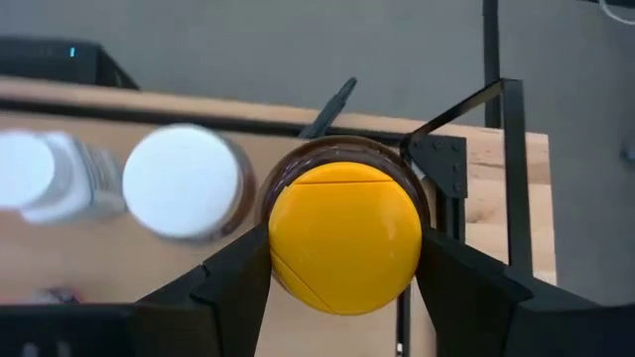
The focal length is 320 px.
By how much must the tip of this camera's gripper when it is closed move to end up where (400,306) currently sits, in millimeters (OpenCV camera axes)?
(62, 88, 161)

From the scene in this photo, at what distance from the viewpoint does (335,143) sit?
0.12m

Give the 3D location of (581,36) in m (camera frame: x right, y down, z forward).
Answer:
(1.256, -0.681, 1.488)

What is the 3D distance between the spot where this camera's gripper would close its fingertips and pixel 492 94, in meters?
0.11

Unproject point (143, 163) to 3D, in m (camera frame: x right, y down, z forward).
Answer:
(-0.075, -0.008, 0.140)

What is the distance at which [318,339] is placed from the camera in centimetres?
25.2

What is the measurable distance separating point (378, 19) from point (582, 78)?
3.253 ft

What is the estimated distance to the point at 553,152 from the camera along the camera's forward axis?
136.6 cm

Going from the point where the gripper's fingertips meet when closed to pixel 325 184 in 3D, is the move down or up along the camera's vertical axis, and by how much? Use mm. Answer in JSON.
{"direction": "up", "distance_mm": 17}

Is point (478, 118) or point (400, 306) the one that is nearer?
point (400, 306)

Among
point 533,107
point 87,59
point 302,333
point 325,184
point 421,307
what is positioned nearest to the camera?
point 325,184

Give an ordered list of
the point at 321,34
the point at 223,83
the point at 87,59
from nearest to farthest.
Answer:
the point at 87,59
the point at 223,83
the point at 321,34

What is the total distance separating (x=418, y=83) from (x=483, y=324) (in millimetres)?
1367

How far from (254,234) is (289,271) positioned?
0.02 meters

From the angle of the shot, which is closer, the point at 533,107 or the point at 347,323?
the point at 347,323

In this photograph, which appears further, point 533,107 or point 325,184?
point 533,107

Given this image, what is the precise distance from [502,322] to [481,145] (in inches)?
12.82

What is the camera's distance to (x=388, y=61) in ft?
4.27

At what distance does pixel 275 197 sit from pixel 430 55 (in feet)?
4.69

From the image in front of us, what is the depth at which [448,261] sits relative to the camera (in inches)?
3.17

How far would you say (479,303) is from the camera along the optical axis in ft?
0.23

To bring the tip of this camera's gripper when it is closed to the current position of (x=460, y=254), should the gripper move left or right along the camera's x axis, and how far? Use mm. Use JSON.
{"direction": "right", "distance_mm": 26}

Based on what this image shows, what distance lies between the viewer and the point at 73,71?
64.5 centimetres

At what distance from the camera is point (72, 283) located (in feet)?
0.77

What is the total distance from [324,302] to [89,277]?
0.22 metres

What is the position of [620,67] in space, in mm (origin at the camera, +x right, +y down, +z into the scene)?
(1435, -531, 1488)

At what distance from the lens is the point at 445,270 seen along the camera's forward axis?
0.270 feet
